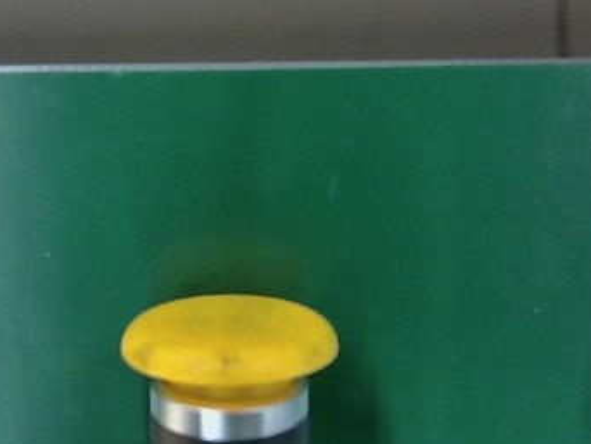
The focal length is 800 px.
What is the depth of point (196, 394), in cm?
14.6
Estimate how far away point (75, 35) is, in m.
0.222
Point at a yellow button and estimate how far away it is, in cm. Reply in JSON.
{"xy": [220, 349], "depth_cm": 14.7}
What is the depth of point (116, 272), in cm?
16.5
